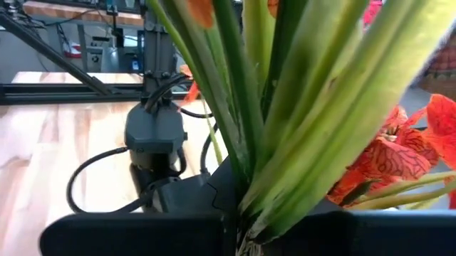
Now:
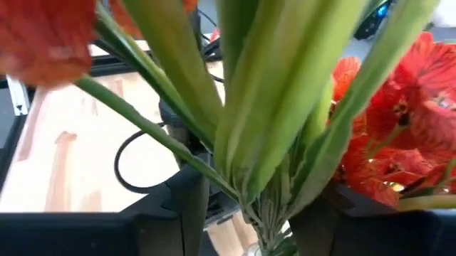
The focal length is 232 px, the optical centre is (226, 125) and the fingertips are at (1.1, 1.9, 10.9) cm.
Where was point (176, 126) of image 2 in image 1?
[139, 151]
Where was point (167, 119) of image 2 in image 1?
[131, 144]
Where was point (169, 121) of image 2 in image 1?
[132, 146]
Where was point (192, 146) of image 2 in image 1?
[156, 173]
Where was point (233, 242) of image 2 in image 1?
out of view
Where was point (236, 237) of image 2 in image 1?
out of view
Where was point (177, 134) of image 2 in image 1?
[140, 160]
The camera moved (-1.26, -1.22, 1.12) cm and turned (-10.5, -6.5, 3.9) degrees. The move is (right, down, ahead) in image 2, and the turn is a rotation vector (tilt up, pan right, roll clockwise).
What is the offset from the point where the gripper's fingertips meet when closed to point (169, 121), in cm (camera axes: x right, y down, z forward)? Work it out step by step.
Same point in image 1: (132, 146)
Lens distortion: small
Corrected for the turn = (132, 146) rotated by (10.5, 6.5, -3.9) degrees = (162, 109)
Parallax in y = 109 - 121 = -12 px
Pixels from centre = 109 - 125 = -16 px
Depth = (focal length * move down - pixels from centre * move ahead) / parallax = (232 * (-1.22) - (-16) * 1.12) / (-12) = (-283.04 - (-17.92)) / (-12) = -265.12 / (-12) = 22.1 cm
Right of the camera = (x - centre x) * depth / focal length = (169 - 226) * 22.1 / 232 = -5.4 cm
Down from the camera = (y - centre y) * depth / focal length = (121 - 125) * 22.1 / 232 = -0.4 cm
From the fingertips = (right, down, depth) - fingertips = (-5.4, -0.4, 22.1) - (1.1, 1.9, 10.9) = (-6.5, -2.3, 11.2) cm
Between the fingers? no
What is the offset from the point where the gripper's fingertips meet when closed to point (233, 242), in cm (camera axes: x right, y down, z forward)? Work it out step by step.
Same point in image 1: out of view, so can't triangulate
Estimated depth: about 32.3 cm
Right of the camera: about 0.9 cm
Down from the camera: about 16.5 cm
From the fingertips = (right, down, depth) - fingertips = (0.9, 16.5, 32.3) - (1.1, 1.9, 10.9) = (-0.2, 14.6, 21.4) cm
Between the fingers? no
